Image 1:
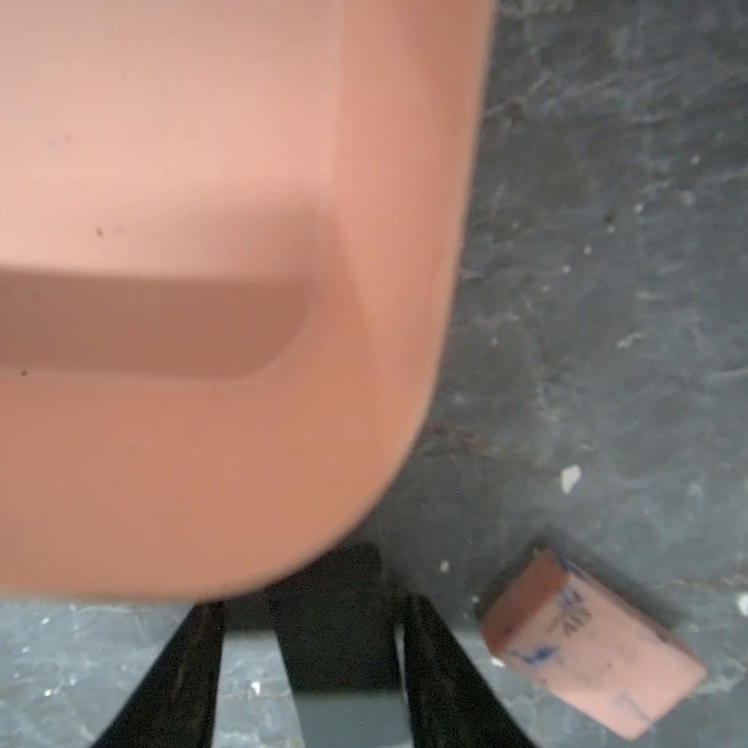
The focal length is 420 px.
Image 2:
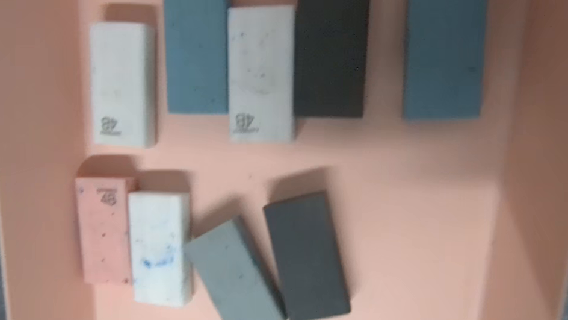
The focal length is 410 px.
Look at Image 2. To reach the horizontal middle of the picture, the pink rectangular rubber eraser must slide right.
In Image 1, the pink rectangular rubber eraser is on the right.
